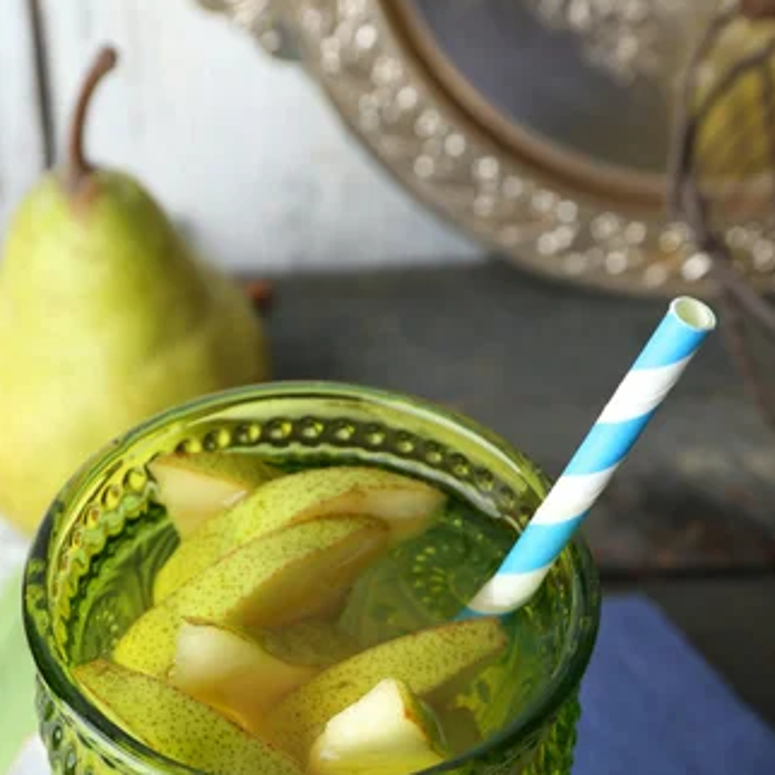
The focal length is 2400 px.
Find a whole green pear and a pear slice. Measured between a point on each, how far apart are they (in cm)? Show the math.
Whole green pear: at (83, 333), depth ≈ 54.5 cm
Pear slice: at (309, 506), depth ≈ 39.1 cm
Gap in the image plane ≈ 7.4 cm
Depth gap = 54.5 - 39.1 = 15.4 cm
Distance = √(gap in the image plane² + depth gap²) = √(7.4² + 15.4²) = 17.1 cm
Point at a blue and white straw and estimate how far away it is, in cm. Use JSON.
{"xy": [598, 458], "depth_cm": 36.2}
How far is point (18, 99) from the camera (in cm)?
63.6
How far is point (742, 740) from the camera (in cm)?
49.6
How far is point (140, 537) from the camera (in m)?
0.408
